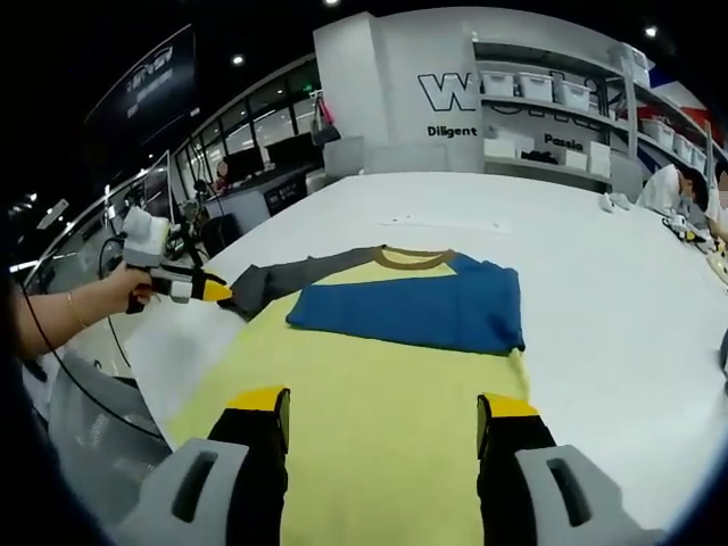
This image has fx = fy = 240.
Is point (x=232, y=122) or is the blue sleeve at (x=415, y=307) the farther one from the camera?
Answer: Farther: point (x=232, y=122)
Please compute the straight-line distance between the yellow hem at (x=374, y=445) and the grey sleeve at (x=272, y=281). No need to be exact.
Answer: It comes to 32 centimetres.
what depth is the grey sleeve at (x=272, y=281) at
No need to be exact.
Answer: 39 centimetres from the camera.
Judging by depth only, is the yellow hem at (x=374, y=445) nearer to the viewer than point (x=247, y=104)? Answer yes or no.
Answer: Yes
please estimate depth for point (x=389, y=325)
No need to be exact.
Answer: 28 centimetres or so.
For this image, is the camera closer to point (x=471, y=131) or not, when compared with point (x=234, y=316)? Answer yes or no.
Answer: No
